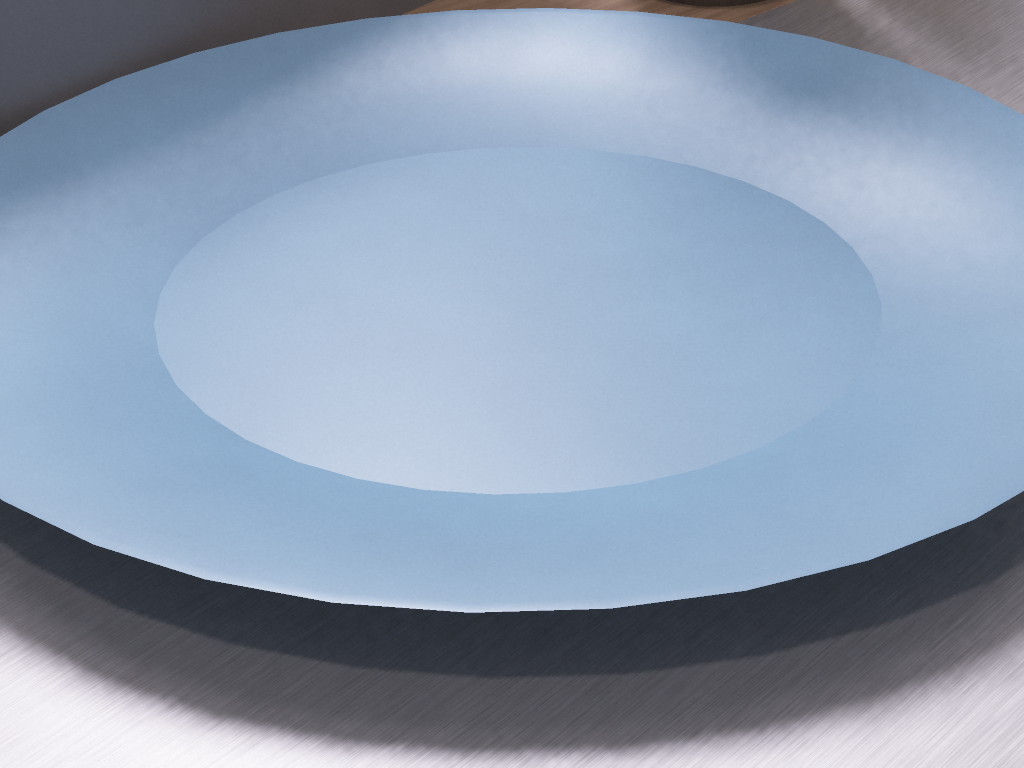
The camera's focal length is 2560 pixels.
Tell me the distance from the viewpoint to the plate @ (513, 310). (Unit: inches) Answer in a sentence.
The plate @ (513, 310) sits 21.4 inches from the camera.
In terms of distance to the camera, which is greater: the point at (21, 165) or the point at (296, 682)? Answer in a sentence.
Given the point at (21, 165) and the point at (296, 682), the farther one from the lens is the point at (21, 165).
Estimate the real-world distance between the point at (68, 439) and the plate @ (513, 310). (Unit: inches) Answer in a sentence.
The distance from the point at (68, 439) to the plate @ (513, 310) is 4.2 inches.
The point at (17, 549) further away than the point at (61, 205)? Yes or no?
No.
